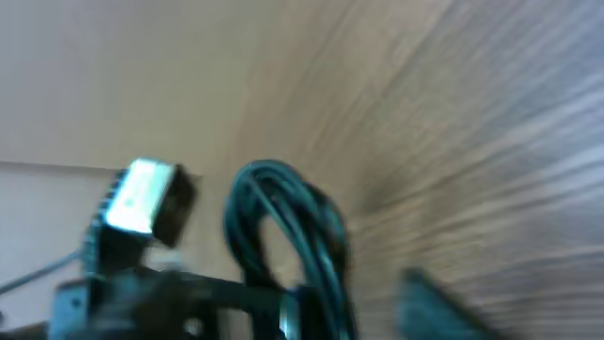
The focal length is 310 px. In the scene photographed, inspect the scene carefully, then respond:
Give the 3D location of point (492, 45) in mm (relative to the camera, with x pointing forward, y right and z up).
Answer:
(185, 118, 75)

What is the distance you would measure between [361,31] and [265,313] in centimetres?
26.6

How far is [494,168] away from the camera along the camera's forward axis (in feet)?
0.59

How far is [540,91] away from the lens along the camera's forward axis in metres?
0.16

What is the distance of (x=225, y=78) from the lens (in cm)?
60.6

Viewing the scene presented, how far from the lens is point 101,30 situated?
476 mm

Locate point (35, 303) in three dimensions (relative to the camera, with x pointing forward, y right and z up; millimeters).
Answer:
(681, -592, -304)

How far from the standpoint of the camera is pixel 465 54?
7.89 inches

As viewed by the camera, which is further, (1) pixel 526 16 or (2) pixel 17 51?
(2) pixel 17 51

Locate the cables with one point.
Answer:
(282, 227)

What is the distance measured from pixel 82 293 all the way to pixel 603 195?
0.22 meters

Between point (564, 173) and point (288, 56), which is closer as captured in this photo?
point (564, 173)

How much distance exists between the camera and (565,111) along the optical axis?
15.1 centimetres

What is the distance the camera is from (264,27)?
0.52 meters

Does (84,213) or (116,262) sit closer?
(116,262)

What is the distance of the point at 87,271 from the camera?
14.8cm

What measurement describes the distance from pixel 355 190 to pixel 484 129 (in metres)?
0.13

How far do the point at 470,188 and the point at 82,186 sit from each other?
3.044ft
